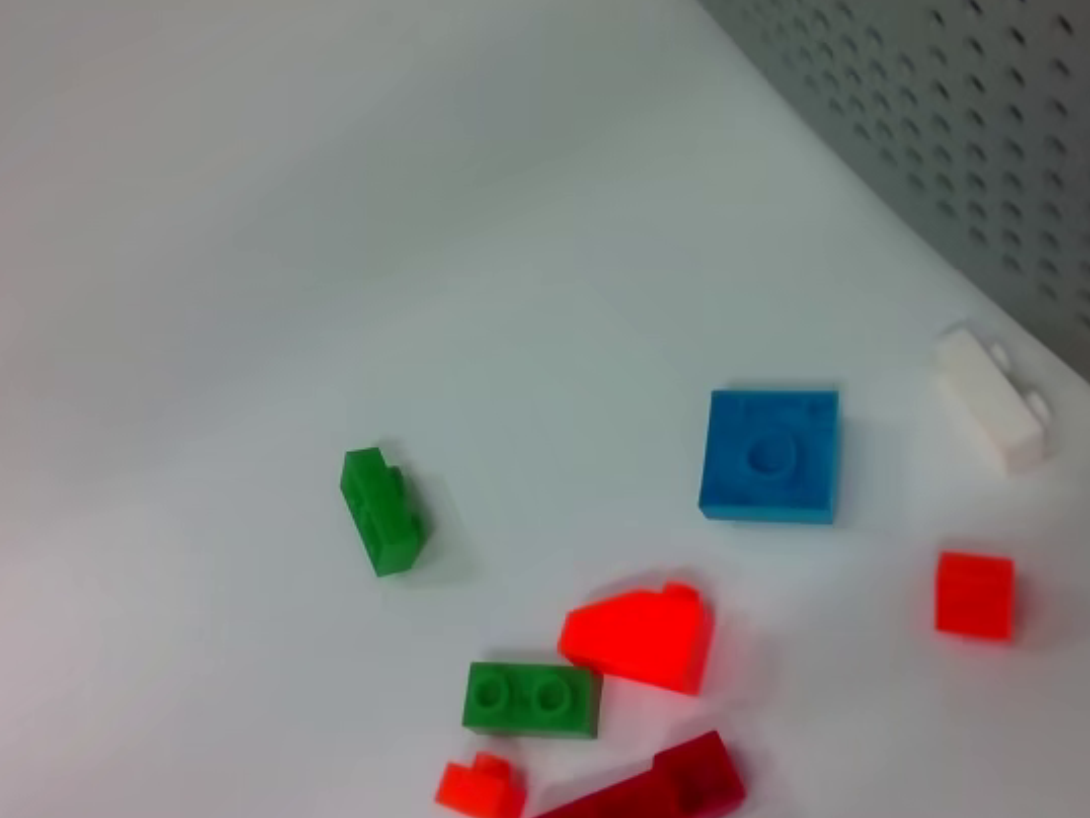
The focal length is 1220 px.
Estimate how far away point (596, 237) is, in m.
0.358
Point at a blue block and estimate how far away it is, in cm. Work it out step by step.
Location: (772, 438)
Edges: (705, 453), (837, 458)
Size in the image = √((837 - 705)² + (458 - 453)²) = 132 px
Actual size ≈ 3.2 cm
Distance from the camera = focal length × actual size / size in the image = 1220 × 3.2 / 132 = 29.6 cm
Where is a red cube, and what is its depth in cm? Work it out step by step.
Location: (975, 584)
Edges: (975, 555), (975, 636)
Size in the image = 636 - 555 = 81 px
Actual size ≈ 1.8 cm
Distance from the camera = focal length × actual size / size in the image = 1220 × 1.8 / 81 = 27.1 cm
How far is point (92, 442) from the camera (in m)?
0.385
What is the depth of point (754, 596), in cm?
29.7
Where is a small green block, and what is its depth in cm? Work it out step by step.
Location: (513, 699)
Edges: (466, 696), (599, 704)
Size in the image = √((599 - 466)² + (704 - 696)²) = 133 px
Actual size ≈ 3.2 cm
Distance from the camera = focal length × actual size / size in the image = 1220 × 3.2 / 133 = 29.4 cm
